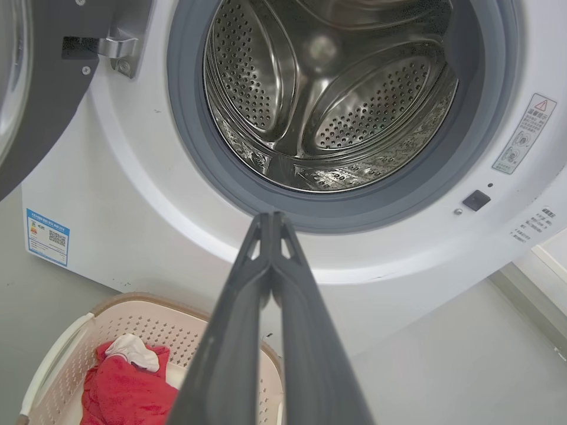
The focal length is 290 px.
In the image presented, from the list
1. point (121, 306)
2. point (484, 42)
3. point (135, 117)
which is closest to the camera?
point (484, 42)

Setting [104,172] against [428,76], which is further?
[428,76]

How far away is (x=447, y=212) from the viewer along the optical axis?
1.179 ft

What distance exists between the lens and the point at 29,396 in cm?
26.5

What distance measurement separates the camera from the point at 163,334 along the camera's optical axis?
18.40 inches

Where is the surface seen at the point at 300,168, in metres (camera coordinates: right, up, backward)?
(0.042, 0.109, -0.722)

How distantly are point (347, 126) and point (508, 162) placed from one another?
420 millimetres

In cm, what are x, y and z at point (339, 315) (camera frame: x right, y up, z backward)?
(8.9, -16.5, -47.5)

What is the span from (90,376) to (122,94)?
1.319 feet

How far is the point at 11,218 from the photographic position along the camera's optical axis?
20.00 inches

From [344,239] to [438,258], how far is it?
12.2cm

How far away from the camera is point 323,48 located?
1.949 ft

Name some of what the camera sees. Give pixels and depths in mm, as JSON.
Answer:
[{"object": "clothes", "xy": [127, 390], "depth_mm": 396}, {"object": "basket", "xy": [160, 321], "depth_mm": 448}, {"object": "drum", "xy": [331, 89], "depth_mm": 645}]

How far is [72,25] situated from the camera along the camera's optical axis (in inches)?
8.19

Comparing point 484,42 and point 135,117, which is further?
point 135,117

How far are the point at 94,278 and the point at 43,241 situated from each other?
3.94 inches

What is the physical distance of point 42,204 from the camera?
40.2cm

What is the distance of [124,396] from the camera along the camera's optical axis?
39.1 centimetres
